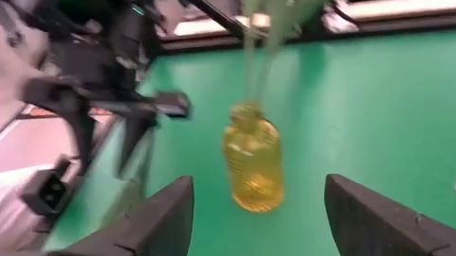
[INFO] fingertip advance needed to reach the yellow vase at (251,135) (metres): 0.195
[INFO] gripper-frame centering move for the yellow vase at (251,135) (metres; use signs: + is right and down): 0.013, 0.047
